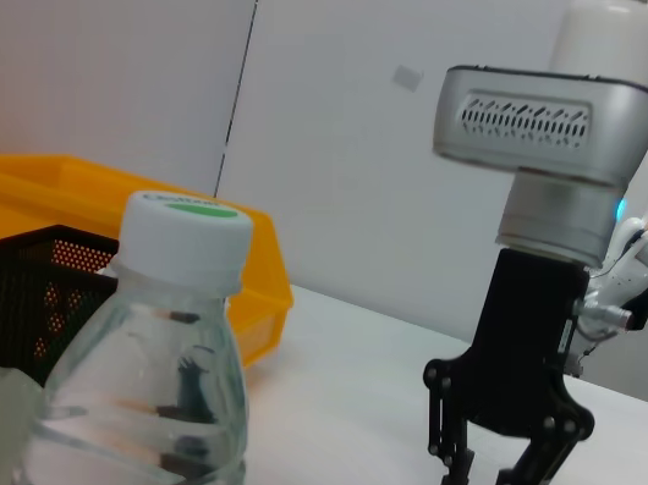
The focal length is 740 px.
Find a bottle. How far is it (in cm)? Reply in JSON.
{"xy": [132, 457], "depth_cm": 17.2}
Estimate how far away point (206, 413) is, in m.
0.182
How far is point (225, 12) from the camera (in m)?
0.815
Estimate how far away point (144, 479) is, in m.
0.173
